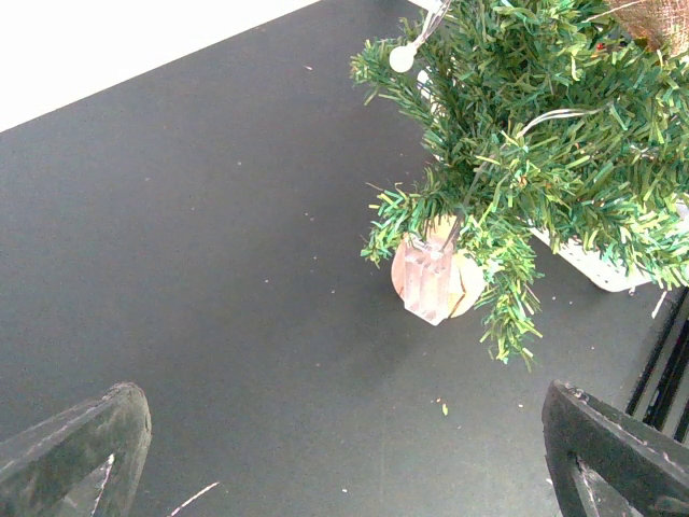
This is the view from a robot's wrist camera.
Relative to my fingertips, how far to the side is the brown burlap ornament? Measure in cm. Close to 12.2 centimetres right.
how far away is the brown burlap ornament from the camera in this shot
Measure in cm. It's 16.6 centimetres away.
Seen from my wrist camera, is the brown burlap ornament above or below my line, and how far? Measure in cm. Offset is 8.5 centimetres up.
